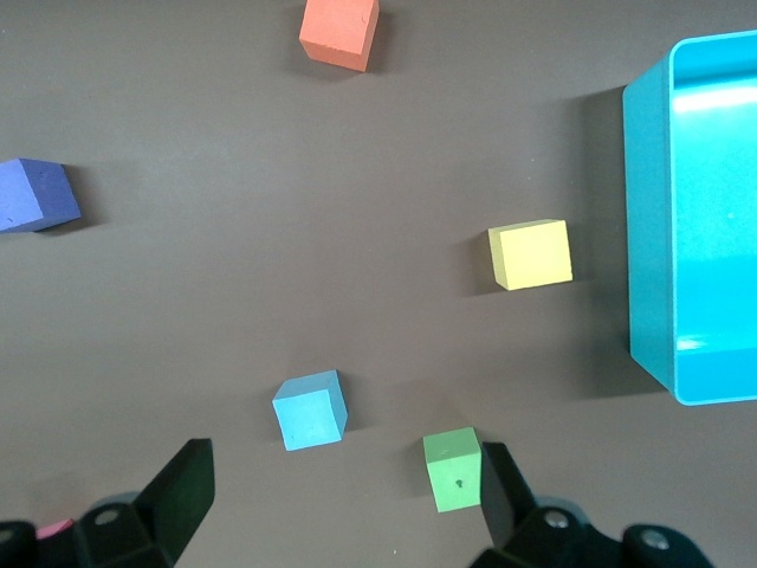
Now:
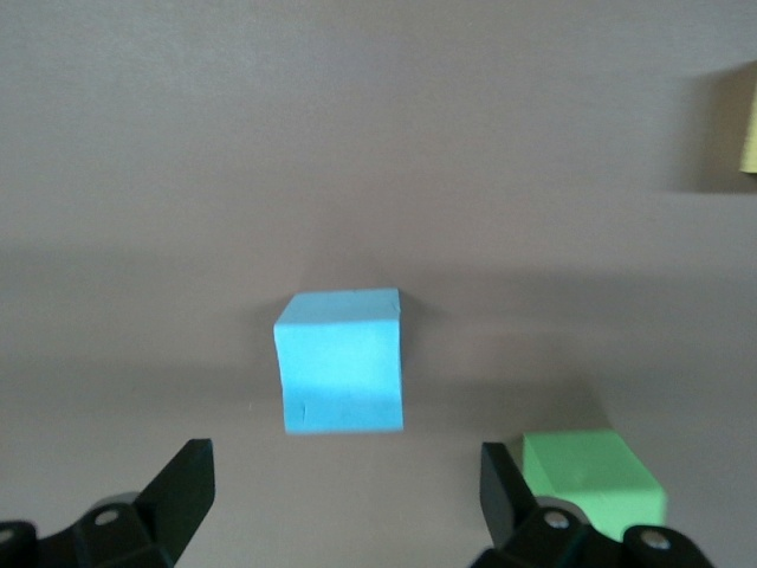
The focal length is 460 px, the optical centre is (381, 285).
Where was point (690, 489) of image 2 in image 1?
[527, 454]
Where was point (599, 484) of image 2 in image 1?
[452, 455]
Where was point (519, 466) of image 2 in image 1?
[425, 456]
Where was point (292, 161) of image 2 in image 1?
[272, 315]
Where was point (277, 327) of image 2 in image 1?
[274, 399]
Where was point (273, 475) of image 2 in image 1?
[290, 481]
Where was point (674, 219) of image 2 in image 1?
[470, 310]
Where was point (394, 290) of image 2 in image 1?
[334, 370]
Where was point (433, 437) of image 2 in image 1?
[373, 446]
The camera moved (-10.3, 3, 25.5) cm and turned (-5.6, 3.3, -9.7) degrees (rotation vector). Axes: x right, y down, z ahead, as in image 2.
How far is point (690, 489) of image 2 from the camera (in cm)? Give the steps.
Match in image 1: (527, 454)
Lens distortion: small
Corrected for the turn = (527, 454) rotated by (5.6, -3.3, 9.7) degrees = (469, 421)
Disparity in x = 469 - 690 = -221 px
Pixels from centre = 469 - 381 = 88 px
Depth = (focal length × move right - pixels from centre × move ahead) / disparity = (460 × (-10.3) - 88 × 25.5) / (-221) = (-4738 - 2244) / (-221) = -6982 / (-221) = 31.6 cm
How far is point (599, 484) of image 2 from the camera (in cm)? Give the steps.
Match in image 1: (452, 455)
Lens distortion: small
Corrected for the turn = (452, 455) rotated by (5.6, -3.3, 9.7) degrees = (399, 412)
Disparity in x = 399 - 599 = -200 px
Pixels from centre = 399 - 381 = 18 px
Depth = (focal length × move right - pixels from centre × move ahead) / disparity = (460 × (-10.3) - 18 × 25.5) / (-200) = (-4738 - 459) / (-200) = -5197 / (-200) = 26.0 cm
